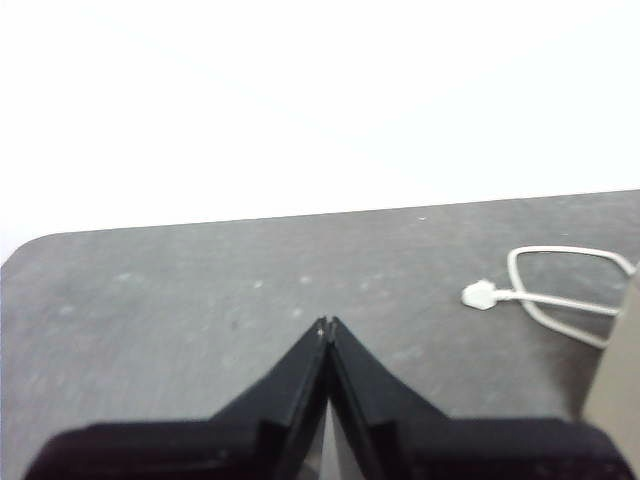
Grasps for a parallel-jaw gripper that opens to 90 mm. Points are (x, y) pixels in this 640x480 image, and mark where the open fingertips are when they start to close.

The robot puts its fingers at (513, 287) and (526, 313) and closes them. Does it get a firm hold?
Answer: Yes

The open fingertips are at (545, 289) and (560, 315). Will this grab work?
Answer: No

